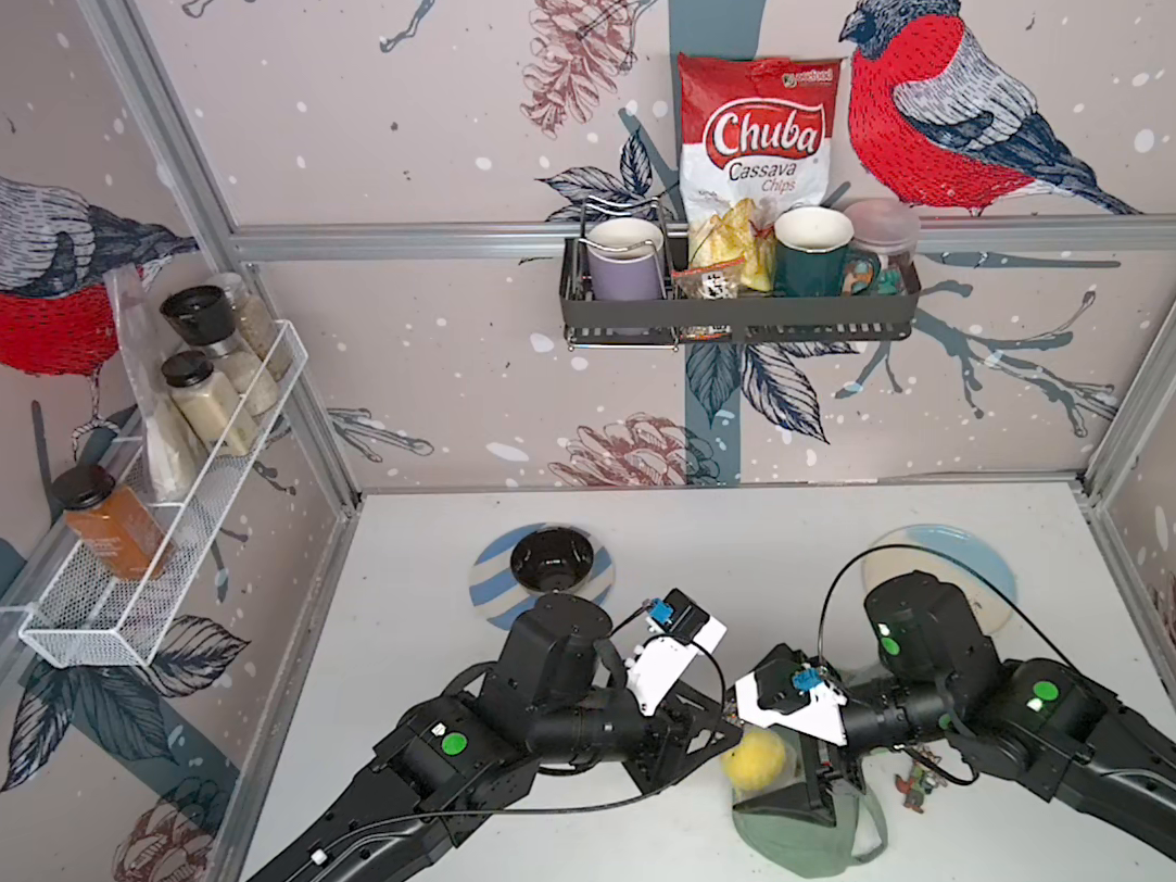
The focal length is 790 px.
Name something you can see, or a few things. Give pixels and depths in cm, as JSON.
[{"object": "black bowl", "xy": [542, 551], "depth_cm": 107.6}]
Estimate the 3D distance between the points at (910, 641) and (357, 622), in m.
0.802
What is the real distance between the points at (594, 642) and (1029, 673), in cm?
30.7
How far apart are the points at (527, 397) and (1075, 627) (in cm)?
83.2
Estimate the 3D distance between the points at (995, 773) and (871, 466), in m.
0.798
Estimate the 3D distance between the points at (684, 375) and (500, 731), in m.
0.730
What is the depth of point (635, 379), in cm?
115.7
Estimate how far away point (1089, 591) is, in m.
1.105
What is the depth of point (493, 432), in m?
1.210
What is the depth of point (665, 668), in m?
0.603
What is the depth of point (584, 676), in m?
0.548
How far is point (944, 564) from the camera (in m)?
1.134
